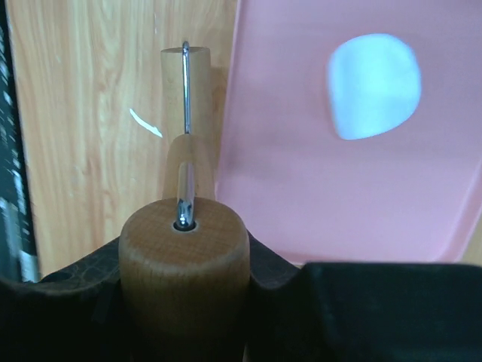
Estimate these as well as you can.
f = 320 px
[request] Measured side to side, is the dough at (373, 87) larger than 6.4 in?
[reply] Nope
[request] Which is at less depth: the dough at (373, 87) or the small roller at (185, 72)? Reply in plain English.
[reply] In the comparison between the dough at (373, 87) and the small roller at (185, 72), the closer to the camera is the small roller.
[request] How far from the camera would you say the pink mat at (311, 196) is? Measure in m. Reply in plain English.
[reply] The camera sees the pink mat at (311, 196) at a depth of 0.283 m.
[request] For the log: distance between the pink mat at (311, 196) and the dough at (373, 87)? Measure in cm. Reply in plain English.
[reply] Measured point to point, the pink mat at (311, 196) and the dough at (373, 87) are 10.0 cm apart.
